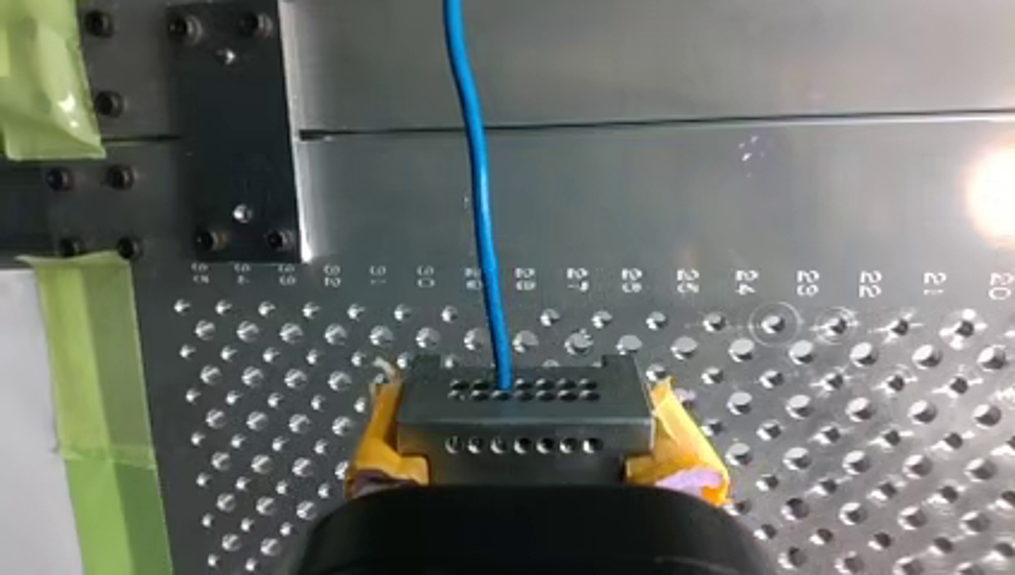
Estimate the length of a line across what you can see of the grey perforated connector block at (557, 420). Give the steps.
Physical size ~ 4.3 cm
Edges: (398, 420), (652, 420)
Size in pixels = 652 - 398 = 254 px
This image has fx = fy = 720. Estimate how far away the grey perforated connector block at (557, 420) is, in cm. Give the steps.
Distance from the camera = focal length * physical size / size in pixels = 720 * 4.3 / 254 = 12.2 cm
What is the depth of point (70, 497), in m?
0.348
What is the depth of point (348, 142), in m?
0.279
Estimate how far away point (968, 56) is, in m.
0.226
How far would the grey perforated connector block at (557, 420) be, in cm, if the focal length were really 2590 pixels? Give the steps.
Distance from the camera = focal length * physical size / size in pixels = 2590 * 4.3 / 254 = 43.8 cm
